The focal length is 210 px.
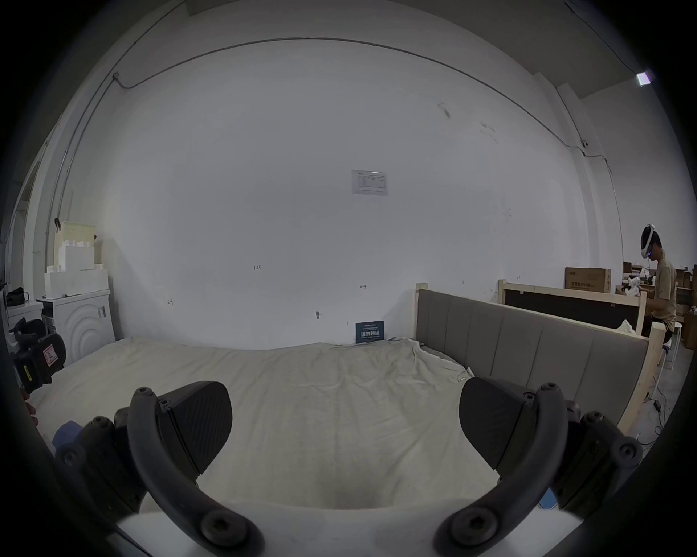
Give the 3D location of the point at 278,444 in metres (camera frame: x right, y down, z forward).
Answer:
(-0.181, 0.428, 0.401)

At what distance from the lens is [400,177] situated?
47.92 inches

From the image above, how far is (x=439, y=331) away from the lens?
91.0 centimetres

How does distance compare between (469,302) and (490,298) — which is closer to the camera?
(469,302)

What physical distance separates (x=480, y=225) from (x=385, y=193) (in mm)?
803

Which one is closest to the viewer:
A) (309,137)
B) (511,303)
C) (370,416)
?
(370,416)

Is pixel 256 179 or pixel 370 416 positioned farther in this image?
pixel 256 179

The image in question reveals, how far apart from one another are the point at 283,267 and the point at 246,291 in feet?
0.846

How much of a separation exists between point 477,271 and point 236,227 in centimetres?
165.8

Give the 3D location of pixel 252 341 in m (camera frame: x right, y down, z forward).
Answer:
(-0.573, 0.373, 1.104)

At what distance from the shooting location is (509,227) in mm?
1412

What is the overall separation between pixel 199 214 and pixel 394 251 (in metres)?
1.231

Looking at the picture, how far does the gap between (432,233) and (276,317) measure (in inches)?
43.73

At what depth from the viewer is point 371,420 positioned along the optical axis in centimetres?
50.4

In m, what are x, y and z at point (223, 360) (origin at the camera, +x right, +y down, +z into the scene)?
(-0.629, 0.409, 0.860)

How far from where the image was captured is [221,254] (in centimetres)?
105.0

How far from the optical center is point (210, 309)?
3.448ft

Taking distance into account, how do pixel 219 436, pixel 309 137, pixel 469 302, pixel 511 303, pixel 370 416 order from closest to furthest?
pixel 219 436 < pixel 370 416 < pixel 469 302 < pixel 309 137 < pixel 511 303

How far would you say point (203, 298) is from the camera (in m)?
1.040

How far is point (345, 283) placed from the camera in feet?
3.908

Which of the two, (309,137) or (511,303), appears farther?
(511,303)

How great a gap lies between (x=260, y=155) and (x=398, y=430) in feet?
4.853

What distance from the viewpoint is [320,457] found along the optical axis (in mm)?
371
